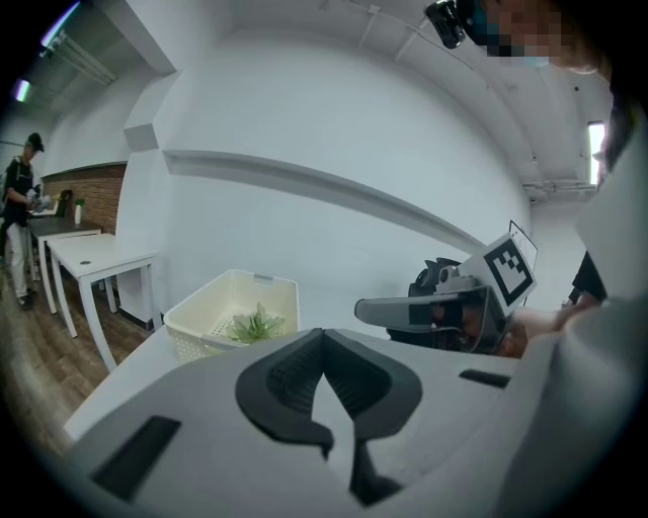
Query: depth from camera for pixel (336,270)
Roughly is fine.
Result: Roughly 46 inches.
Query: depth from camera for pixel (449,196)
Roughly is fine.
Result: Roughly 45 inches.
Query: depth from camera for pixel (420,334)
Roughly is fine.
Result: Roughly 5 inches.
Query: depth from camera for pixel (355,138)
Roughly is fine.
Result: Roughly 36 inches.
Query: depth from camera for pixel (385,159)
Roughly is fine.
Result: Roughly 38 inches.
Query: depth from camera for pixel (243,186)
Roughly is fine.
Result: Roughly 37 inches.
